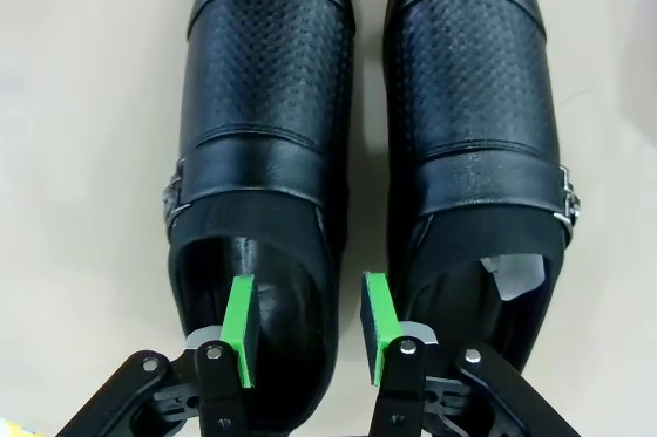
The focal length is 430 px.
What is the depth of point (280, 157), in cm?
15.8
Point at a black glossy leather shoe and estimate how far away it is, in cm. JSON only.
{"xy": [256, 197], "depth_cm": 15.1}
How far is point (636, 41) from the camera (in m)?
0.197
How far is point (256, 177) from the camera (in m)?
0.154
